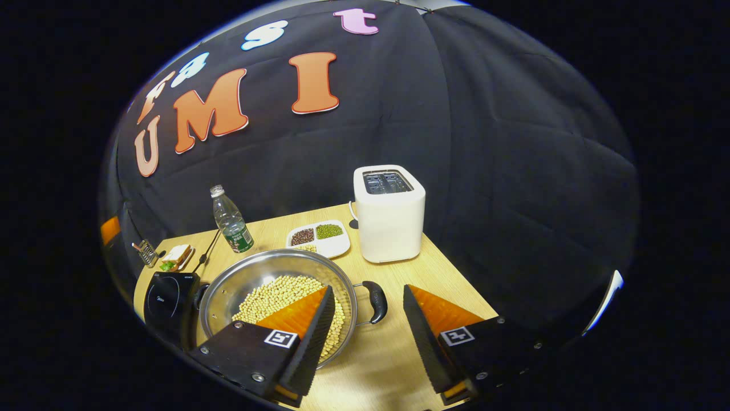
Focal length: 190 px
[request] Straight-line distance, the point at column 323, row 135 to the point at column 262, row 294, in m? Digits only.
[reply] 0.591
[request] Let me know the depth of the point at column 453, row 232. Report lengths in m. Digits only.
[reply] 0.882
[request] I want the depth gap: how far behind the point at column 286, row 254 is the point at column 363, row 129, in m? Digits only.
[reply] 0.323
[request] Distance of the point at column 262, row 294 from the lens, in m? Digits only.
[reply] 0.275
